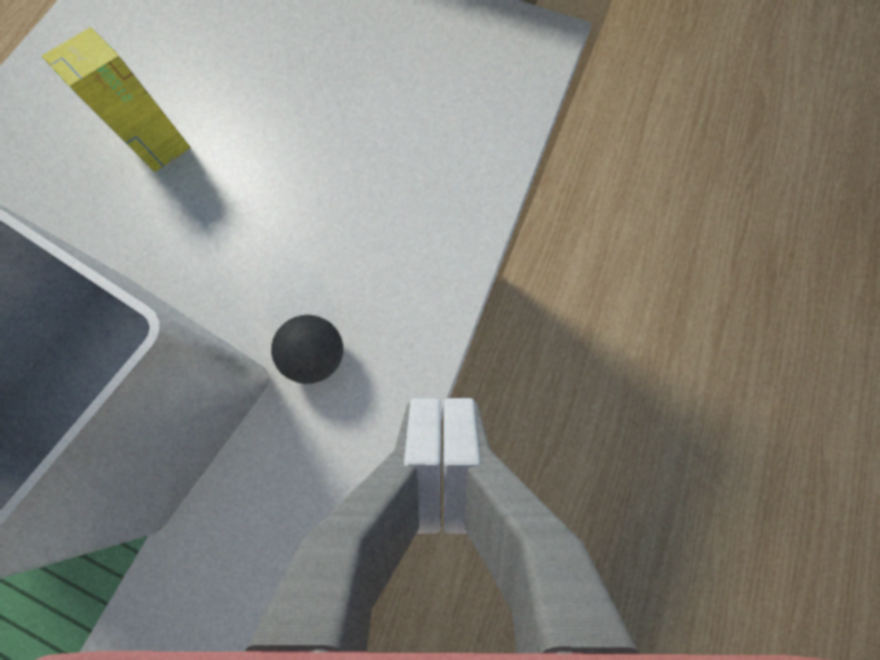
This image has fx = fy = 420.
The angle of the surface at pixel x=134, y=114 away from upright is 0°.
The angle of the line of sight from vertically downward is 16°.
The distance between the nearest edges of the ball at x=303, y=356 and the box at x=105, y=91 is 7.7 in.
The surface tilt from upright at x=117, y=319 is 90°.
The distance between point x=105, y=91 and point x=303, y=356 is 9.2 in.
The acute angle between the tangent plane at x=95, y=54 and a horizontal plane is 0°.
